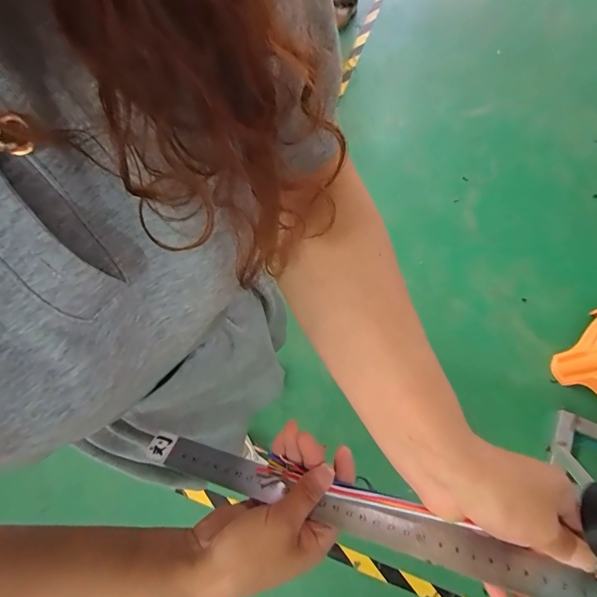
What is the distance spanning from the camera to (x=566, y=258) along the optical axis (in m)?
1.49

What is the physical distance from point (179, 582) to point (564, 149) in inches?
80.79

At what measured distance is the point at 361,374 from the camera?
247 mm

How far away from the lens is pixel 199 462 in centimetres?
31.4

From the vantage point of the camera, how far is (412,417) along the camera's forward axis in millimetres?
230

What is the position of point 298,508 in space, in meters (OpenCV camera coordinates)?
(0.000, 0.144, 0.259)

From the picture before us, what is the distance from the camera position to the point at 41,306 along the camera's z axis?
0.481 ft

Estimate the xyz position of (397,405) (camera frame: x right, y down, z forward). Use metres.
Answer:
(0.061, 0.066, 0.236)

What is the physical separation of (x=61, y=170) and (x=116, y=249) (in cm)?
3.7

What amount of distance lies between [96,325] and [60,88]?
3.64 inches

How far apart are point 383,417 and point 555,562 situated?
14.1 cm

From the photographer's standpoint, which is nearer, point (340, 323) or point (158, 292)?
point (158, 292)

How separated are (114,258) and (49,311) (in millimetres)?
34

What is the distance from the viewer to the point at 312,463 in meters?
0.29

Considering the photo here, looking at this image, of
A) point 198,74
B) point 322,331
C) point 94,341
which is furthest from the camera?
point 322,331

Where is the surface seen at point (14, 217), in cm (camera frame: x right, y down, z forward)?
(-9.8, -2.8, 13.2)

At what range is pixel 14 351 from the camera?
154 millimetres

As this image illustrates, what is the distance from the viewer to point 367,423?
254mm

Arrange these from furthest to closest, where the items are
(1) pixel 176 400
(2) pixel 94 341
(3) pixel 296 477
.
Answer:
(1) pixel 176 400 → (3) pixel 296 477 → (2) pixel 94 341

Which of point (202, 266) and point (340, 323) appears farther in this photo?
point (340, 323)

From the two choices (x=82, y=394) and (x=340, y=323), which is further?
(x=340, y=323)

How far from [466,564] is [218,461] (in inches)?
7.48

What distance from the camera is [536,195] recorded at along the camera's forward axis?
1670mm
